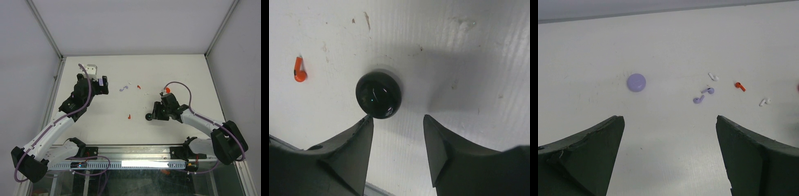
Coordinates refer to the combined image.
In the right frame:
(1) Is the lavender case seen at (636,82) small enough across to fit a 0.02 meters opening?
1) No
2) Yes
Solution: 1)
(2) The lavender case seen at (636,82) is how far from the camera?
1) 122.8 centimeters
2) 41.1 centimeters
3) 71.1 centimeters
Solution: 2)
